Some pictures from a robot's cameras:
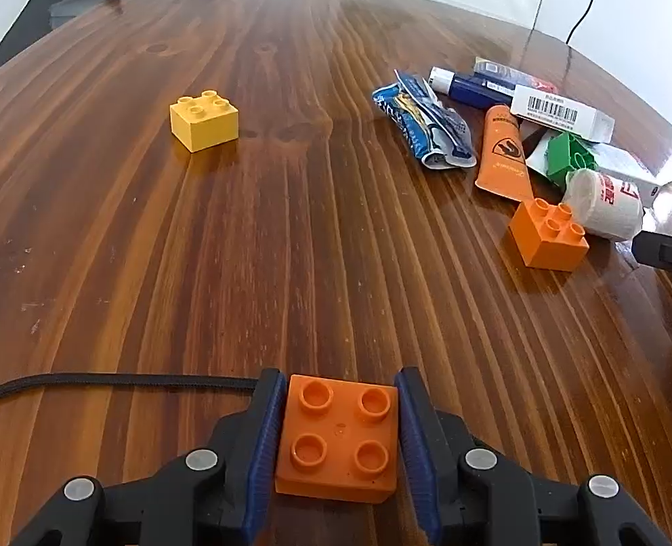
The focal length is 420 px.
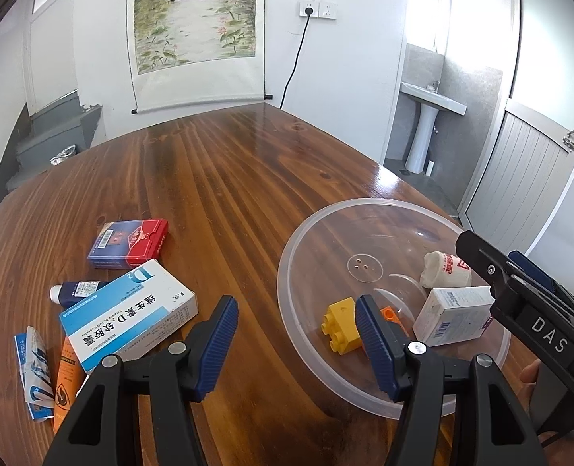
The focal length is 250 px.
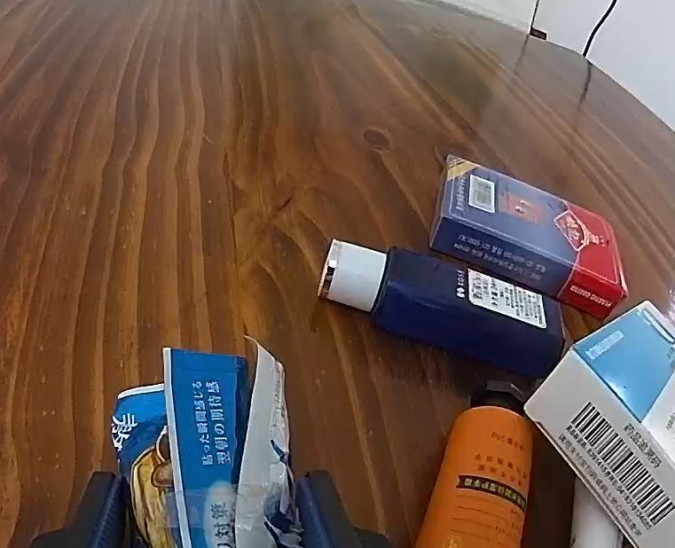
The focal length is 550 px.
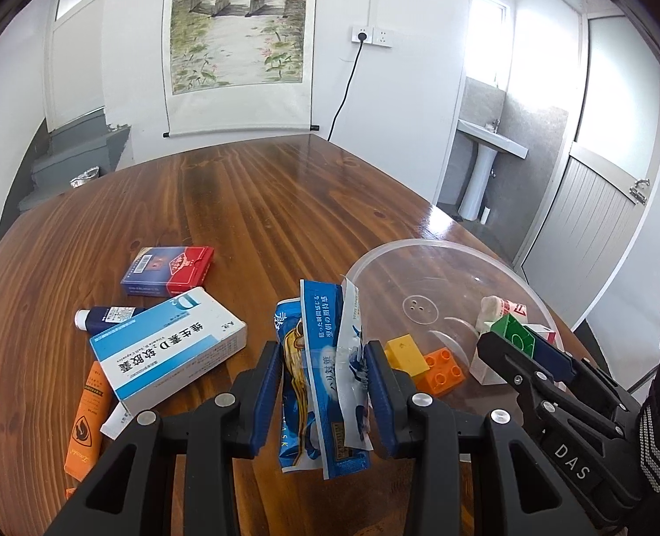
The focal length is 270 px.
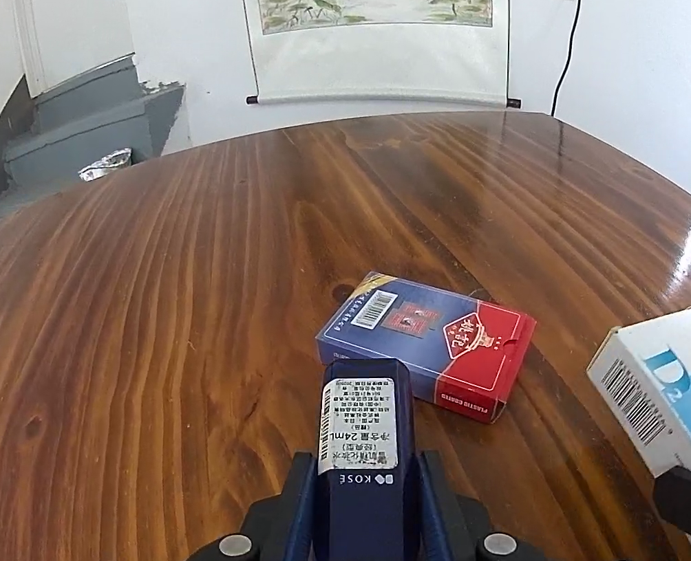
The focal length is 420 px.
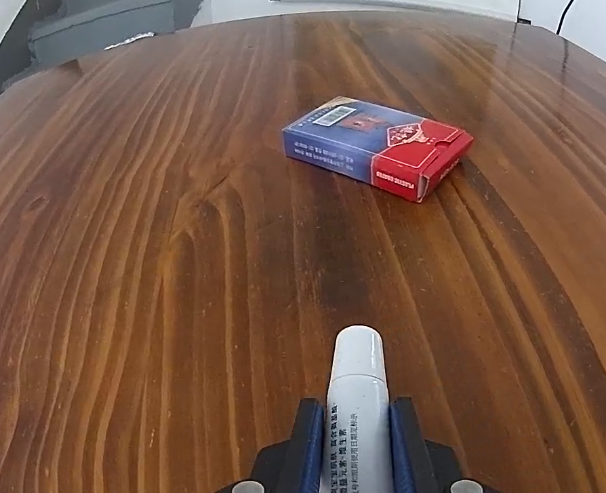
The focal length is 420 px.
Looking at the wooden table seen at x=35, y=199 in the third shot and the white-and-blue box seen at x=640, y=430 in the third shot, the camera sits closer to the white-and-blue box.
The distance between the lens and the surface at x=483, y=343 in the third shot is 178 millimeters.
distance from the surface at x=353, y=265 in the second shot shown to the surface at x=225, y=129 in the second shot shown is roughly 439 millimeters
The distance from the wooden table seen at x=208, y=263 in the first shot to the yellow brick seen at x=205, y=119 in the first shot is 94 millimeters.
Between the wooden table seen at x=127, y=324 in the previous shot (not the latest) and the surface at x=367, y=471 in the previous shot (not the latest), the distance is 208 millimeters.
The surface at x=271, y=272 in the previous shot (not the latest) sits 276 millimeters from the camera.
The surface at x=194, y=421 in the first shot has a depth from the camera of 119 millimeters.
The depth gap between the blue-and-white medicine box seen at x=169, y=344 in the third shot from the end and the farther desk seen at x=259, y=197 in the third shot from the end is 239 millimeters.
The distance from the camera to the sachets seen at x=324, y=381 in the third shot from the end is 99 millimeters.
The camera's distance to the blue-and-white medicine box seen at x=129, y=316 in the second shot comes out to 145 millimeters.
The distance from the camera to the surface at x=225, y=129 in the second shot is 511 millimeters.
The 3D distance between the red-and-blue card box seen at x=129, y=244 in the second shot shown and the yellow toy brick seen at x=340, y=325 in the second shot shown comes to 217 millimeters.
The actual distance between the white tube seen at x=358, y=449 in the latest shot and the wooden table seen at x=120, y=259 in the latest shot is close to 149 millimeters.
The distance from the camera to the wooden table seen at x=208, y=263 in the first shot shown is 164 millimeters.
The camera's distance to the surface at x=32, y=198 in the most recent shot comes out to 250 millimeters.
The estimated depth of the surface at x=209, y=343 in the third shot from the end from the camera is 165 millimeters.
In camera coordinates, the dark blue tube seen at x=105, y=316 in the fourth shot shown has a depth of 175 millimeters.
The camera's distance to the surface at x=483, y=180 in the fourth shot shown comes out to 1844 millimeters.
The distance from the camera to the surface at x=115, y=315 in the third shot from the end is 177 millimeters.
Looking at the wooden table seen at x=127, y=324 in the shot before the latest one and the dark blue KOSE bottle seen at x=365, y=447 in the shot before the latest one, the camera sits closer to the dark blue KOSE bottle.
